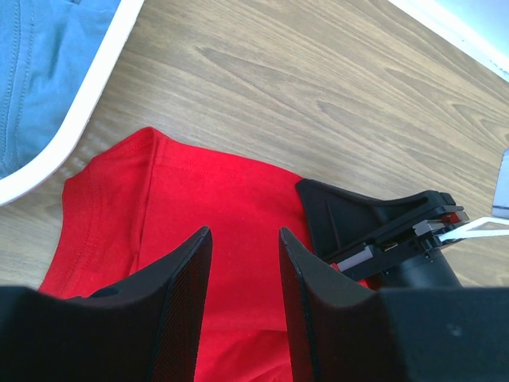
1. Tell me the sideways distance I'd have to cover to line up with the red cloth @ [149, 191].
Left by 8.1 cm
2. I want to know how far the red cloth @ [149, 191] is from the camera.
25.2 cm
